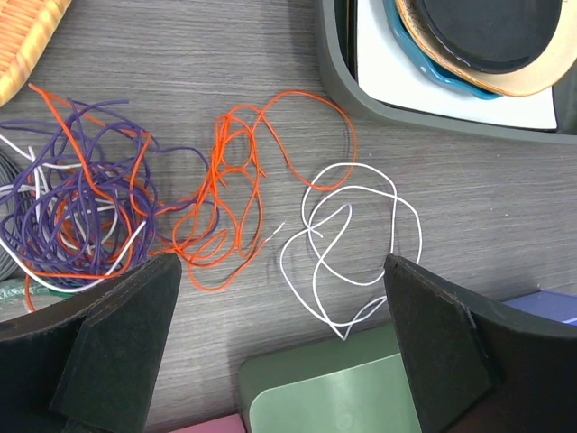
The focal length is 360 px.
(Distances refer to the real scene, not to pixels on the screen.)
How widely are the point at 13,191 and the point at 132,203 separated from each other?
0.226ft

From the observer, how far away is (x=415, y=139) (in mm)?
338

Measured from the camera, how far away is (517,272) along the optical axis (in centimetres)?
38.0

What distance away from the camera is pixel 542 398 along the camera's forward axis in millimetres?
61

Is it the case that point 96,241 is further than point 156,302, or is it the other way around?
point 96,241

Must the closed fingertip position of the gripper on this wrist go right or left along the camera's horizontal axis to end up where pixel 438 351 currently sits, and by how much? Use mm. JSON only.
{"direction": "right", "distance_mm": 45}

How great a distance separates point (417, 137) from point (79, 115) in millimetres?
287

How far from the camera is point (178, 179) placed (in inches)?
10.75

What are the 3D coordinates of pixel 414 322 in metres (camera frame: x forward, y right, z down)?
(0.115, 0.041, 0.034)

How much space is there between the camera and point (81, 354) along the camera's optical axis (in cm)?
7.8

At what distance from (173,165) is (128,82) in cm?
6.9

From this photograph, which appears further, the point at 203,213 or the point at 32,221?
the point at 203,213

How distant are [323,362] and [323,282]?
6.9 centimetres

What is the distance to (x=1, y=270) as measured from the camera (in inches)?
9.11

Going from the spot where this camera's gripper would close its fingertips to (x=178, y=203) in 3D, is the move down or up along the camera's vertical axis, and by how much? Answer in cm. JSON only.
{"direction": "up", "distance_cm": 3.0}

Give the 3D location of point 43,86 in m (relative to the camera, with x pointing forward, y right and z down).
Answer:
(0.245, -0.172, -0.092)

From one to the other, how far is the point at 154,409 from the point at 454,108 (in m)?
0.351

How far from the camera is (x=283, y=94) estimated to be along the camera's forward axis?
29.8cm

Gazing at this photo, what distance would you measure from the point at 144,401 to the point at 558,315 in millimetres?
356

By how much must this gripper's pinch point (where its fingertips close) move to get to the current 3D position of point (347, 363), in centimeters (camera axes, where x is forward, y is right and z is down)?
(11.2, 4.6, 8.9)

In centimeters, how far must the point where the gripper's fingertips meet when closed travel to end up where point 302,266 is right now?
15.8

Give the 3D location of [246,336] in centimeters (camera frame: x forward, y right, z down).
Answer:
(29.0, -3.5, 9.7)

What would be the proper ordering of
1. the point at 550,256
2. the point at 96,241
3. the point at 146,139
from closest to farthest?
the point at 96,241 < the point at 146,139 < the point at 550,256

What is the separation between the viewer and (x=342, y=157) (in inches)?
12.42

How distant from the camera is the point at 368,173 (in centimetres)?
32.3

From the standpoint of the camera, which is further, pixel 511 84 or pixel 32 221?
pixel 511 84

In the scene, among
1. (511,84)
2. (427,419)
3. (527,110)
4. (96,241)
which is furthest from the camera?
(527,110)
